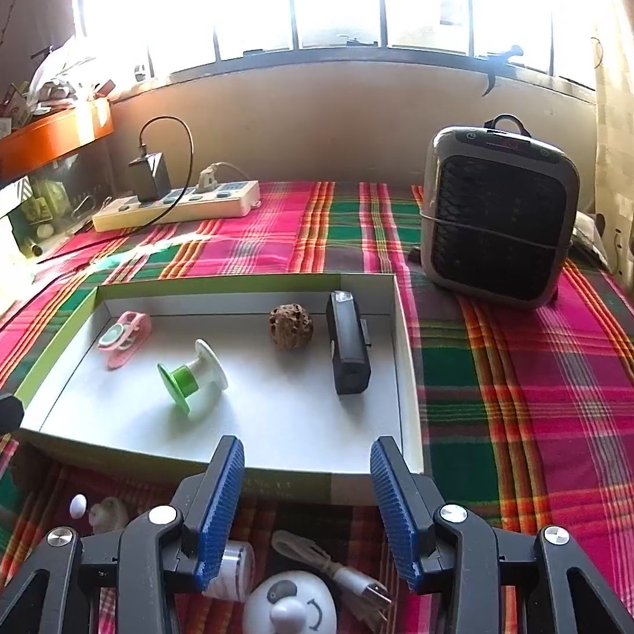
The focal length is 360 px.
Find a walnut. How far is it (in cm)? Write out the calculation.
Location: (291, 326)
Edge pixels: (291, 303), (291, 351)
Size in the image = 351 - 303 = 48 px
Physical size ≈ 3.0 cm
Distance from the camera = focal length * physical size / size in the image = 360 * 3.0 / 48 = 22.5 cm
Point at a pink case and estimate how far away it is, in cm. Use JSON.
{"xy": [130, 331], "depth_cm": 23.8}
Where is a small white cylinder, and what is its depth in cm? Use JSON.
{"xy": [235, 571], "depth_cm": 11.8}
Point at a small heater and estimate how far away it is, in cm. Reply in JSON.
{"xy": [499, 215], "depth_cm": 20.7}
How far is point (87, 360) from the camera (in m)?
0.244
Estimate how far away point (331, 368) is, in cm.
22.2
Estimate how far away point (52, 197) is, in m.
0.462
